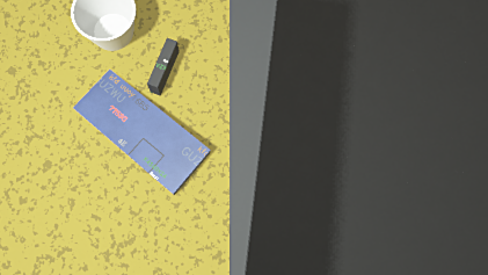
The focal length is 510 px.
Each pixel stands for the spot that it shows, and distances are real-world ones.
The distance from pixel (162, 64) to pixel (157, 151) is 0.12 m.
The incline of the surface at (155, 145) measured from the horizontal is 8 degrees.
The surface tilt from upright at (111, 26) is 90 degrees.
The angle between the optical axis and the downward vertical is 11 degrees.
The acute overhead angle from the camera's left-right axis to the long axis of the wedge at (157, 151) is 39 degrees.
